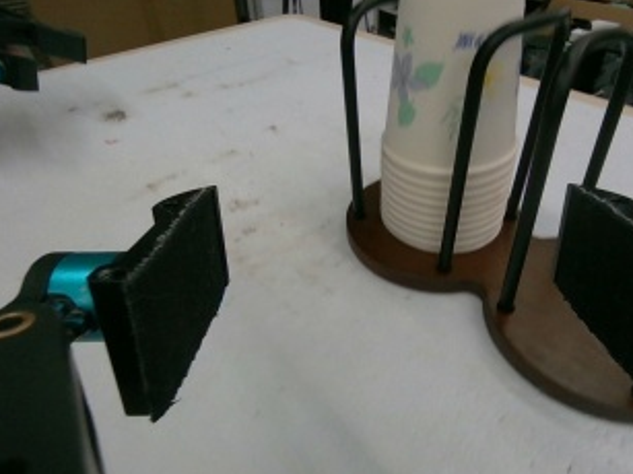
Judging from the image, how far is the spot at pixel 396,355 from the spot at pixel 29,320? [cm] Reply in plain English. Somewhere around 16.5 cm.
Judging from the image, how far is the spot at pixel 153,194 from the spot at pixel 429,161? [cm] Reply in plain English. Somewhere around 20.5 cm.
Judging from the image, how far is the spot at pixel 553,341 from the spot at pixel 141,345? [cm] Reply in plain English. Somewhere around 18.0 cm.
